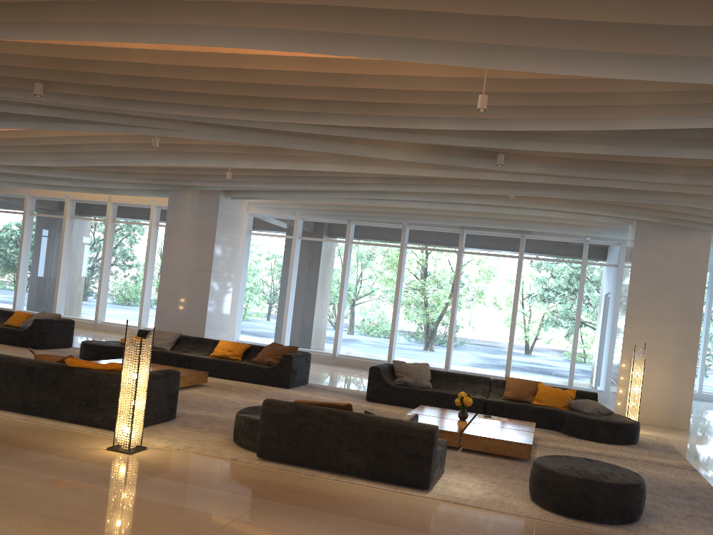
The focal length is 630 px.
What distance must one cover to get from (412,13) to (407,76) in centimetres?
165

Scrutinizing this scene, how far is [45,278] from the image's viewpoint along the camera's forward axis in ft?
59.9

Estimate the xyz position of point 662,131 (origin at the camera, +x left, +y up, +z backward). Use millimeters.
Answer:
(-3201, 1424, -6609)

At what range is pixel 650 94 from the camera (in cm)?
574

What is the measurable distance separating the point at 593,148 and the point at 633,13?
2.80 meters

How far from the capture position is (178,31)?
5324 mm

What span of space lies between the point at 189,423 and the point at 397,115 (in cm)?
410

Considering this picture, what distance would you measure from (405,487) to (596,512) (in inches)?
63.2

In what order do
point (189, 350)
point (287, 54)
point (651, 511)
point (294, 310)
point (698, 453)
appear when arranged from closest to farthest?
point (651, 511)
point (287, 54)
point (698, 453)
point (189, 350)
point (294, 310)

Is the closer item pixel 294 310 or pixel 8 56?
pixel 8 56

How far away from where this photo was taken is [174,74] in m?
7.00

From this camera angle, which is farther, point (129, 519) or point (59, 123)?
point (59, 123)

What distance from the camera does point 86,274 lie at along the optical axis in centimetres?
1787

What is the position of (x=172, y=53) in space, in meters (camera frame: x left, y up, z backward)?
(1.91, 2.22, -6.84)

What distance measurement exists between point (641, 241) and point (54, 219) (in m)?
15.4

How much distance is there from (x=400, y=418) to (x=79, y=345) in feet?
33.0

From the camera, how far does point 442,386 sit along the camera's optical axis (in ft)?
33.7

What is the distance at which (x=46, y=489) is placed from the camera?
4577 millimetres

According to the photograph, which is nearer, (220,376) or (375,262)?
(220,376)

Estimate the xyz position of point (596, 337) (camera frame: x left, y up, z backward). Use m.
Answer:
(-5.30, -1.53, -13.74)

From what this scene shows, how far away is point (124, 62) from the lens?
23.3 feet

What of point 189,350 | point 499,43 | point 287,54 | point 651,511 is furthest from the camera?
point 189,350

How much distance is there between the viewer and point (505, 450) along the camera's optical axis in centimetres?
698
